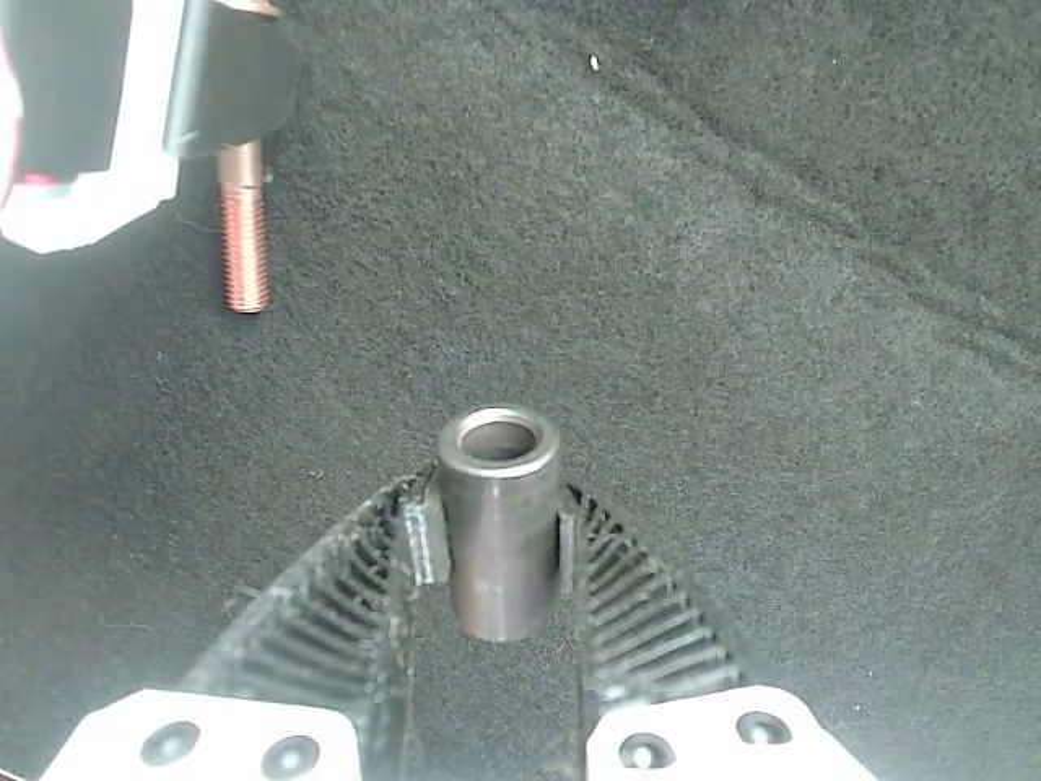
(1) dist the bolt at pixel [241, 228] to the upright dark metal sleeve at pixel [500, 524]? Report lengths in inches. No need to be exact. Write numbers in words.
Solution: Four inches
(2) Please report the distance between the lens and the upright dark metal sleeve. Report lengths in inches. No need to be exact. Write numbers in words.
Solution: Five inches
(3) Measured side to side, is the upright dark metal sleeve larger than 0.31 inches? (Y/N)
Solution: Y
